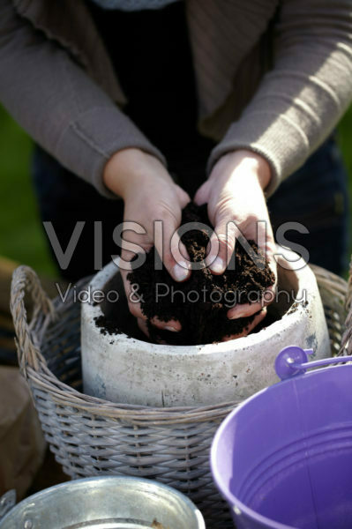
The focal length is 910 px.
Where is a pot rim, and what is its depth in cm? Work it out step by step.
Pixel: (202, 347)
Opposite edges: (82, 317), (308, 307)
Span in pixels = √((308 − 82)² + (317 − 307)²) = 226 px
True span ≈ 24.4 cm
Depth = focal length × true span ÷ span in pixels = 910 × 24.4 ÷ 226 = 98.2 cm
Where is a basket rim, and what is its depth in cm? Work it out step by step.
Pixel: (145, 411)
Opposite edges: (57, 403), (343, 297)
Span in pixels = √((343 − 57)² + (403 − 297)²) = 305 px
True span ≈ 31.3 cm
Depth = focal length × true span ÷ span in pixels = 910 × 31.3 ÷ 305 = 93.4 cm
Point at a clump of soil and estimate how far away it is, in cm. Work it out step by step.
Pixel: (200, 289)
Opposite edges: (146, 314), (264, 259)
Span in pixels = √((264 − 146)² + (314 − 259)²) = 130 px
True span ≈ 14.8 cm
Depth = focal length × true span ÷ span in pixels = 910 × 14.8 ÷ 130 = 103.6 cm
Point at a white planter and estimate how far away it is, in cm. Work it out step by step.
Pixel: (201, 361)
Opposite edges: (83, 374), (326, 330)
Span in pixels = √((326 − 83)² + (374 − 330)²) = 247 px
True span ≈ 26.0 cm
Depth = focal length × true span ÷ span in pixels = 910 × 26.0 ÷ 247 = 95.8 cm
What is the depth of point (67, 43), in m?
1.270
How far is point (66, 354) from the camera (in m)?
1.158
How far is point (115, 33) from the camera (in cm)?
135.9
